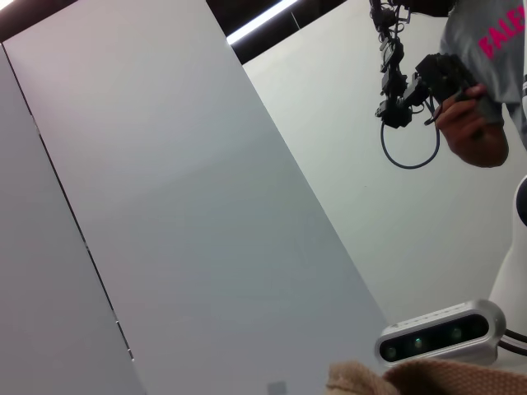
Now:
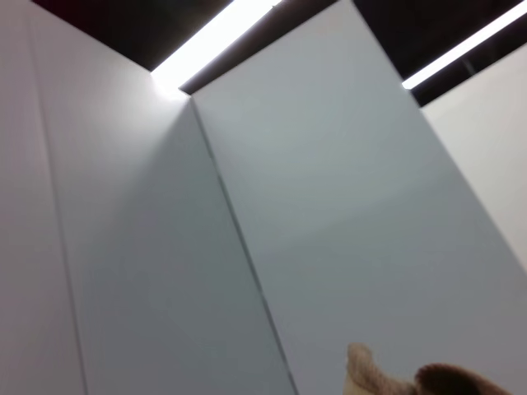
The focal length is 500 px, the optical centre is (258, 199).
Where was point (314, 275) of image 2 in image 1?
[148, 235]
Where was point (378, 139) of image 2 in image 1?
[206, 99]
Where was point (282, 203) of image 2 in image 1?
[111, 164]
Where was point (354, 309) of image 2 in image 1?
[187, 264]
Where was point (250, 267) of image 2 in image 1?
[81, 231]
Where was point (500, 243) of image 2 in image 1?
[311, 197]
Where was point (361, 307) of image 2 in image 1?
[193, 262]
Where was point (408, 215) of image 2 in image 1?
[235, 173]
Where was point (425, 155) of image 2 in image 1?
[249, 116]
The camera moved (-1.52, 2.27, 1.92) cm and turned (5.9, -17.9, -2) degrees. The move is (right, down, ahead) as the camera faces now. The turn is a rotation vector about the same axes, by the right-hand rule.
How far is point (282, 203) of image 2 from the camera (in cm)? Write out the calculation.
In image 1: (111, 164)
Lens distortion: small
Without the rotation = (111, 164) rotated by (-5.9, 17.9, 2) degrees = (272, 214)
Disparity in y = 214 - 203 = 11 px
Pixels from centre = 214 - 199 = 15 px
Depth = (focal length * move down - pixels from centre * move ahead) / disparity = (500 * 2.27 - 15 * 1.92) / 11 = (1135 - 28.8) / 11 = 1106.2 / 11 = 100.6 cm
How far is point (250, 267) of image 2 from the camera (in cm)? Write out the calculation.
In image 1: (81, 231)
Lens distortion: small
Without the rotation = (81, 231) rotated by (-5.9, 17.9, 2) degrees = (241, 277)
Disparity in y = 277 - 267 = 10 px
Pixels from centre = 277 - 199 = 78 px
Depth = (focal length * move down - pixels from centre * move ahead) / disparity = (500 * 2.27 - 78 * 1.92) / 10 = (1135 - 149.76) / 10 = 985.24 / 10 = 98.5 cm
